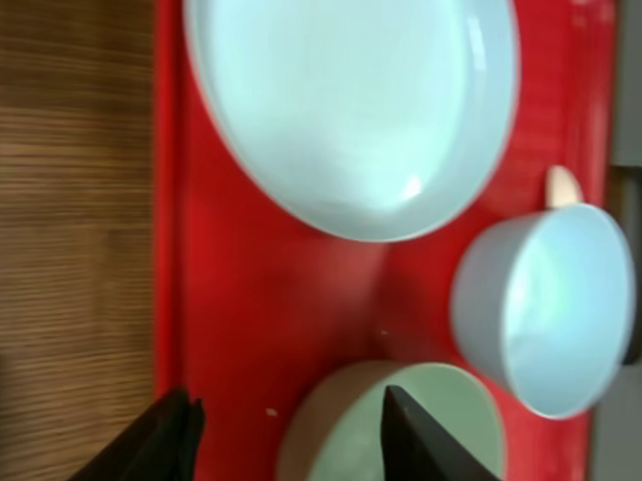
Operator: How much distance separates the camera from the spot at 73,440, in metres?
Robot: Approx. 0.179 m
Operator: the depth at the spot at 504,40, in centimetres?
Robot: Approx. 26.5 cm
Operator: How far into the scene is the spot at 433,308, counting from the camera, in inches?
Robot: Approx. 10.8 in
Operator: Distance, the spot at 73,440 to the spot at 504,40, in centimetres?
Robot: Approx. 29.3 cm
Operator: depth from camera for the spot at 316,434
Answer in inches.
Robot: Approx. 7.7 in
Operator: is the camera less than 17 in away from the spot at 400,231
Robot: Yes
